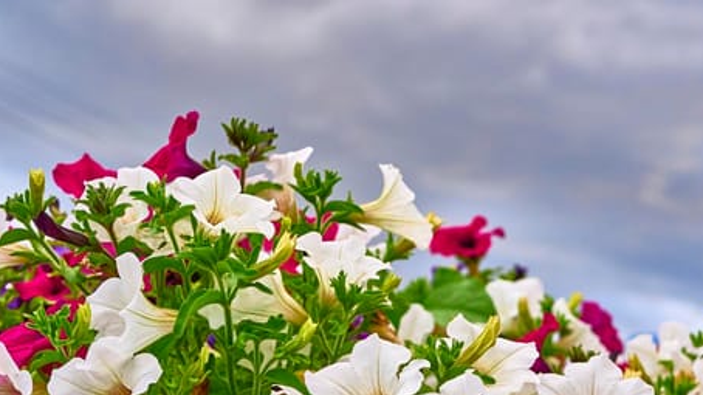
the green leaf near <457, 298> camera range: 1070 mm.
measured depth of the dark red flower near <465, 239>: 1210 mm.
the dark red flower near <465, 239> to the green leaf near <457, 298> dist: 145 mm.
